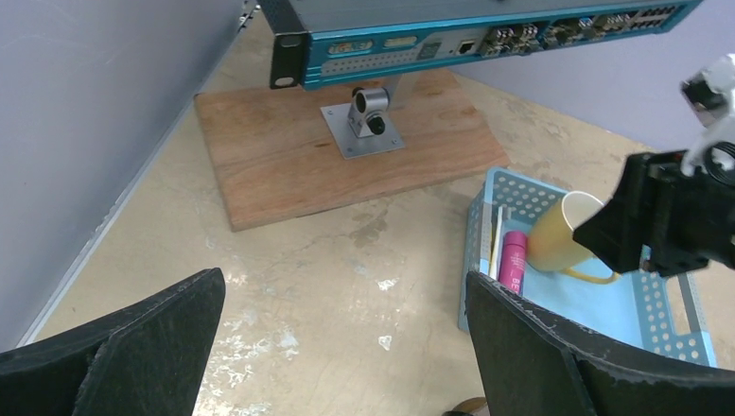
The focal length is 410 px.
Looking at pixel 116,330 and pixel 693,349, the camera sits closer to pixel 116,330.
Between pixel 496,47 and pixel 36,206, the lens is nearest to pixel 496,47.
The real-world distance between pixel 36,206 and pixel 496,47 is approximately 44 centimetres.
